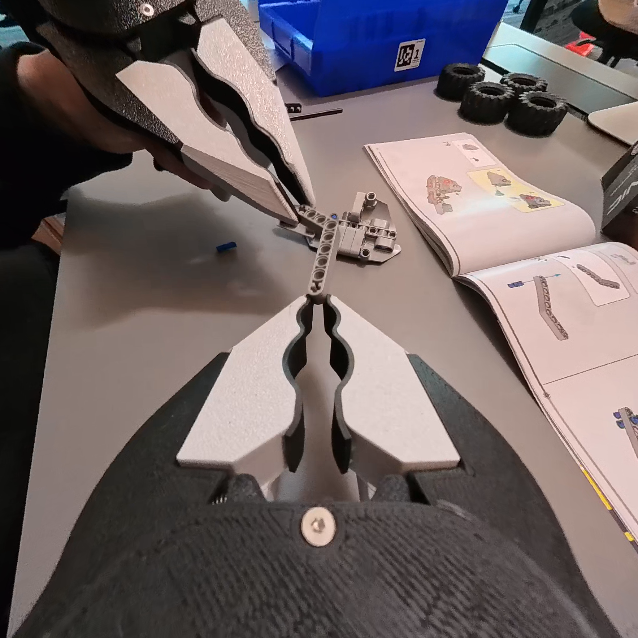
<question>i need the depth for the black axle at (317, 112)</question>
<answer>37.0 centimetres</answer>
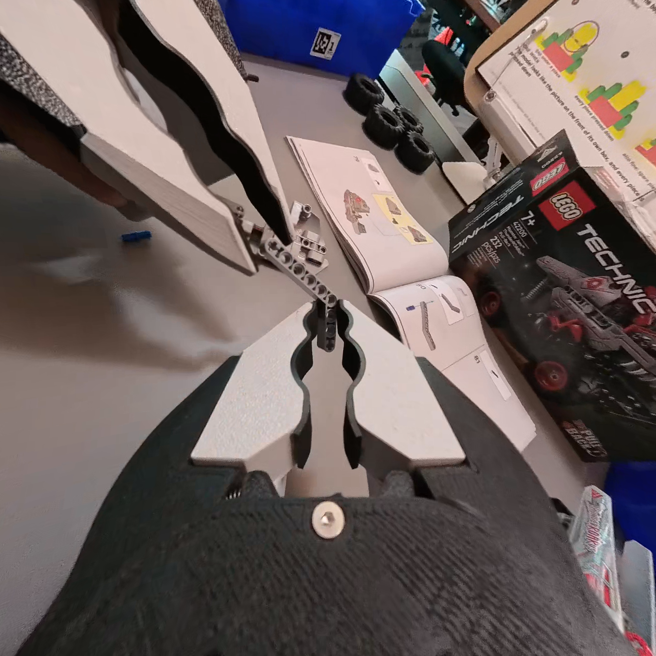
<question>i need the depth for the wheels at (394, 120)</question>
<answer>39.0 centimetres</answer>
